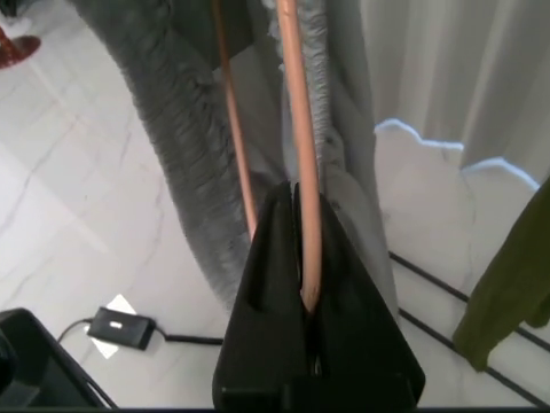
Give me the depth of the spot at pixel column 440, row 57. Reply in plain English.
The spot at pixel column 440, row 57 sits 1.21 meters from the camera.
I'd like to know which is nearer the camera: the spot at pixel column 48, row 274 or the spot at pixel column 115, row 160. Reply in plain English.
Of the spot at pixel column 48, row 274 and the spot at pixel column 115, row 160, the camera is closer to the spot at pixel column 48, row 274.
The spot at pixel column 8, row 87 is how far from the camera? Reply in plain English.
The spot at pixel column 8, row 87 is at a depth of 2.32 meters.
Distance of the spot at pixel column 71, row 67 from camera < 4 meters? (yes/no)
yes
